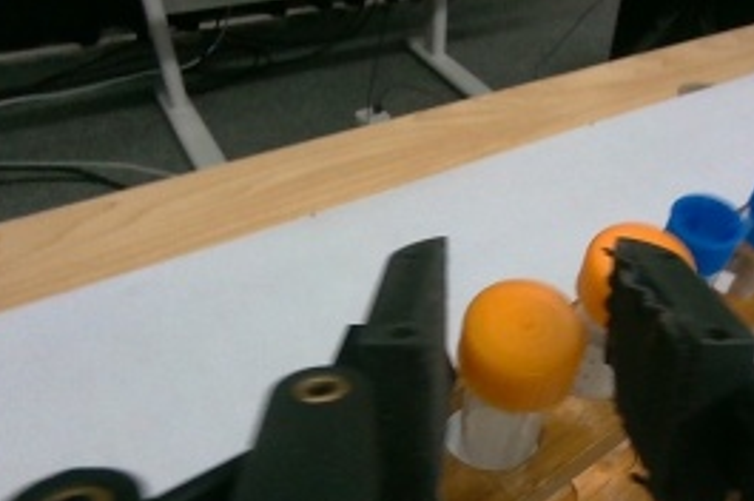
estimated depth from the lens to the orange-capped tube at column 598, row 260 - 0.104 m.
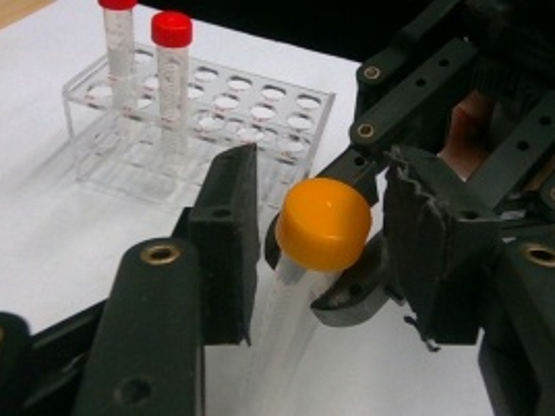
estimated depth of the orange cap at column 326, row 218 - 0.100 m.
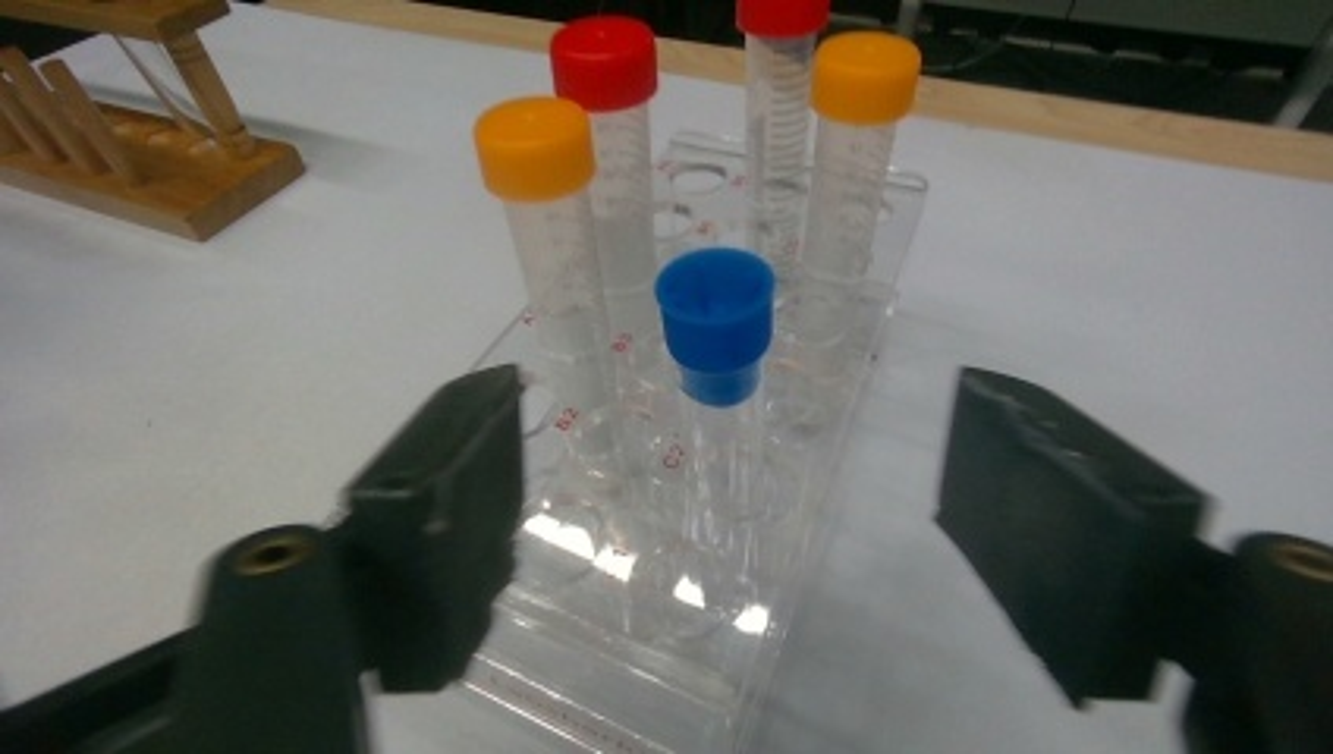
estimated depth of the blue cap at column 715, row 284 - 0.095 m.
